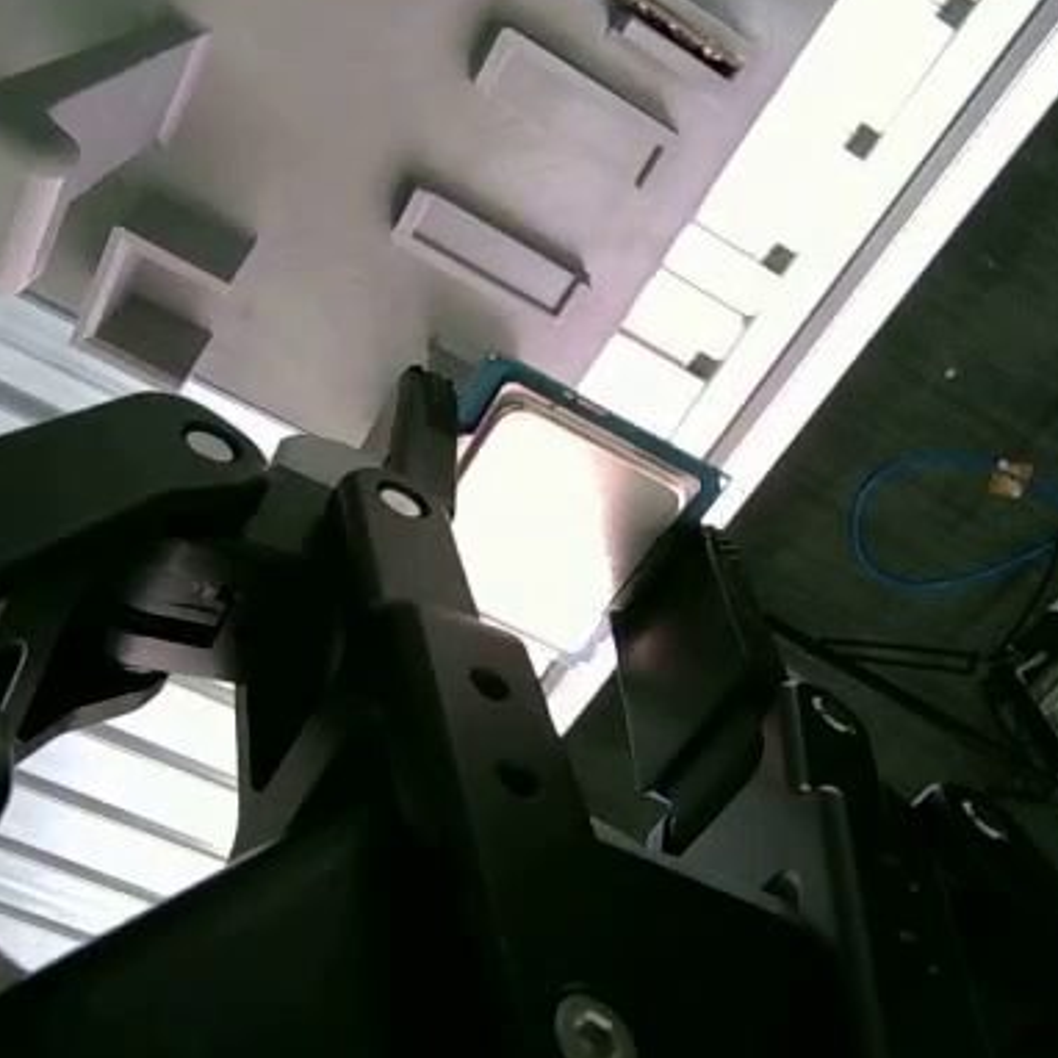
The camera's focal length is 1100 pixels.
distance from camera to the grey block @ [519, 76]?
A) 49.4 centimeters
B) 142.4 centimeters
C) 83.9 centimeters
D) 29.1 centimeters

D) 29.1 centimeters

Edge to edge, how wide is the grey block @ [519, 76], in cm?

1.8 centimeters

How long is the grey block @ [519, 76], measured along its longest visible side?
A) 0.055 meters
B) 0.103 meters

A) 0.055 meters

